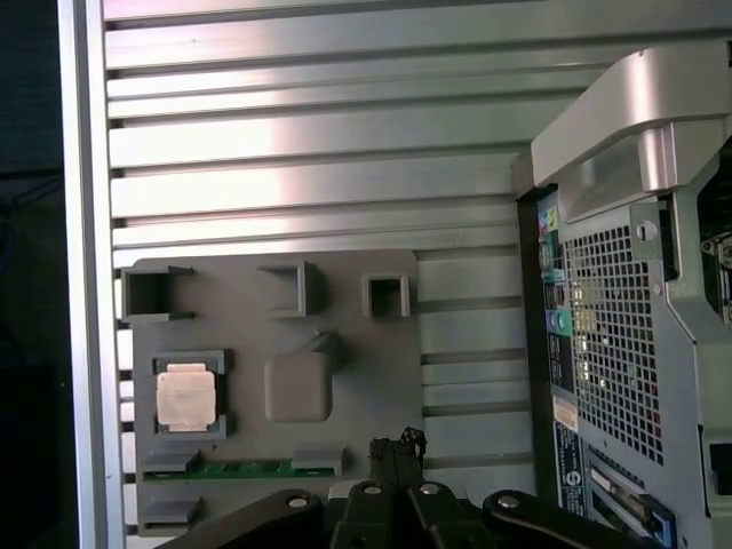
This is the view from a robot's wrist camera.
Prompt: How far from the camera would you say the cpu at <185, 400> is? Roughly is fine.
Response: ~328 mm.

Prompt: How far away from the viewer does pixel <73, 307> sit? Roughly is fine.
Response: ~354 mm.

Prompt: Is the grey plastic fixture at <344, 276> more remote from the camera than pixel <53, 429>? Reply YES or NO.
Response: NO.

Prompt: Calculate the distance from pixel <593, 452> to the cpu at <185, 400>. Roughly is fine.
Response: ~286 mm.

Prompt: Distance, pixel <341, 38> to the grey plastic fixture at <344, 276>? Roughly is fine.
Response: ~187 mm.

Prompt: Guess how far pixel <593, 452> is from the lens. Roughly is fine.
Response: ~303 mm.

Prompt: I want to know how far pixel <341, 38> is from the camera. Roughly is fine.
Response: ~354 mm.

